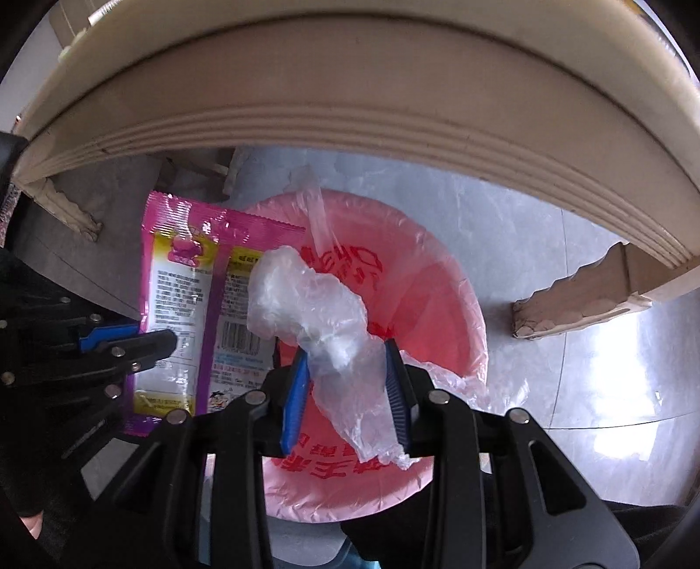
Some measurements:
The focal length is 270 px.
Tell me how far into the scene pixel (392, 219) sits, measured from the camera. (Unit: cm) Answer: 20.3 cm
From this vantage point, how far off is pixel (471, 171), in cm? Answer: 11.9 cm
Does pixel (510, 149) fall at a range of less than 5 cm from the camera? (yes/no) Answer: no
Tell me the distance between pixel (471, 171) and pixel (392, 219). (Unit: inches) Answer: 3.5 in
